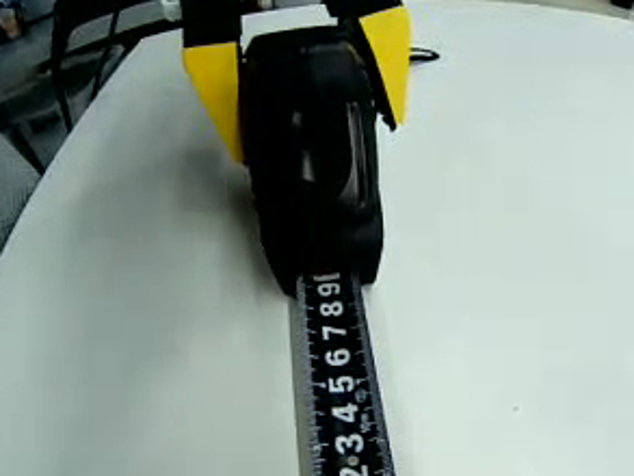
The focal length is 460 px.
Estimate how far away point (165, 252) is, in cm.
19.7
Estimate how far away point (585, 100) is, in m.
0.280
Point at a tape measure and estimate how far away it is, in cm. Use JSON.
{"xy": [347, 431], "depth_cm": 13.3}
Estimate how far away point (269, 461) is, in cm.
13.5
